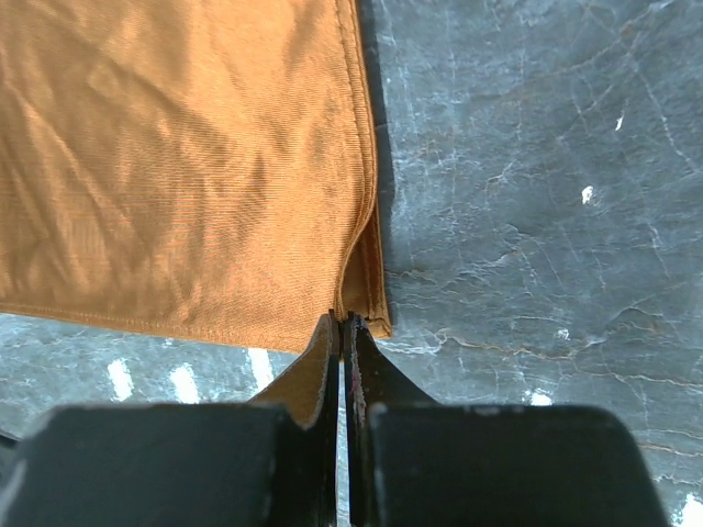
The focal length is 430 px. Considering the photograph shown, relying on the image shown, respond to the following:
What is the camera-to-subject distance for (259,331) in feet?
0.613

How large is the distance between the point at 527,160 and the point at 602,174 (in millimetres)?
19

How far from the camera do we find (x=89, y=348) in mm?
253

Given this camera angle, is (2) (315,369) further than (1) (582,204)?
No

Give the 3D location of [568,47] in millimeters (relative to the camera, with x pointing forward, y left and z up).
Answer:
(105, -54, 54)

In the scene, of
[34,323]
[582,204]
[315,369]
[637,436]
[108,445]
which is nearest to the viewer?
[108,445]

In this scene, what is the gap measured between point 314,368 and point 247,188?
8.8 cm

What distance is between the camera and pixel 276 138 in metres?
0.147

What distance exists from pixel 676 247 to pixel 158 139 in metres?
0.178

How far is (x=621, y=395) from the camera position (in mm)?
137

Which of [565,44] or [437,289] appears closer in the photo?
[565,44]

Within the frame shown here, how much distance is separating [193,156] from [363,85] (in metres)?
0.076

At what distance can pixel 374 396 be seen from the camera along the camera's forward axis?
8.1 cm

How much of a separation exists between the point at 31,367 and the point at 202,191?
0.744 feet

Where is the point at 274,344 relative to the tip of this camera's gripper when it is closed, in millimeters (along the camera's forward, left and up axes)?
(38, 31, -14)

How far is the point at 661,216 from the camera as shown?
0.112 meters

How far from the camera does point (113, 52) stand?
0.530ft

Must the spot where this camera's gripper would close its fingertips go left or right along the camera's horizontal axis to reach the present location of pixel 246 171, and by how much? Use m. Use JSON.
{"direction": "left", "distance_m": 0.036}

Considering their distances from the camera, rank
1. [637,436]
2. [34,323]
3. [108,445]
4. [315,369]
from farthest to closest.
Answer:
[34,323] → [637,436] → [315,369] → [108,445]

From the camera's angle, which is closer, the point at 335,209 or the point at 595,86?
the point at 595,86

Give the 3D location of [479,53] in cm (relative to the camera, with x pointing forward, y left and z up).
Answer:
(11.3, -3.4, 5.6)

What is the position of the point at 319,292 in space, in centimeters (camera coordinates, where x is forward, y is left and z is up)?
(16.4, 1.1, -1.1)

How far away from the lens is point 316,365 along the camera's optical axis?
0.099 metres

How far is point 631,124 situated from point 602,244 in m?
0.033

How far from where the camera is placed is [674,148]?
105mm

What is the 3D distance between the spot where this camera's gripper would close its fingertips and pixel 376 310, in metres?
0.015

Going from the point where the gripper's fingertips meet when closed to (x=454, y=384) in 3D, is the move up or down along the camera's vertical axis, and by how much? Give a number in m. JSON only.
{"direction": "down", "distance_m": 0.024}
